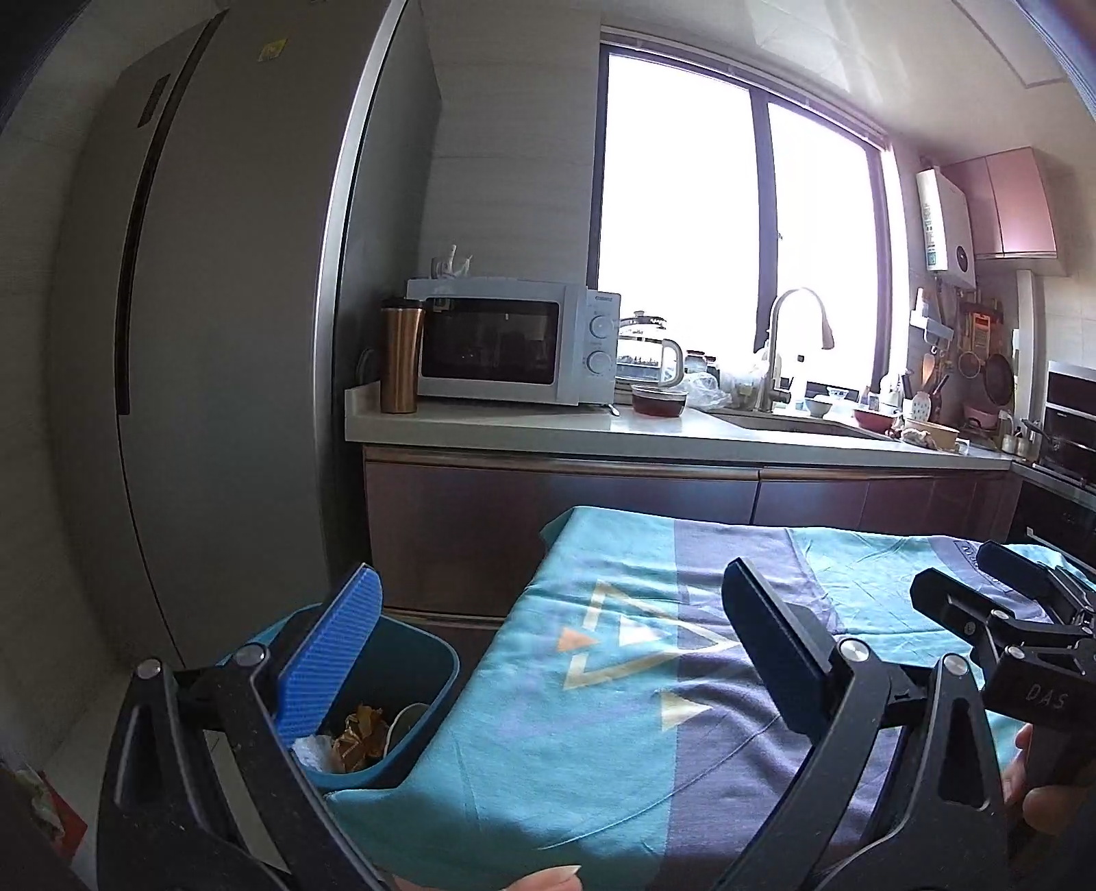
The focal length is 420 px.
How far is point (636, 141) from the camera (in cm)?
119.7
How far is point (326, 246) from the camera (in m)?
0.509
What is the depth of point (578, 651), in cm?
27.9
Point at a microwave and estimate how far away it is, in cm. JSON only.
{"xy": [496, 338], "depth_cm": 82.5}
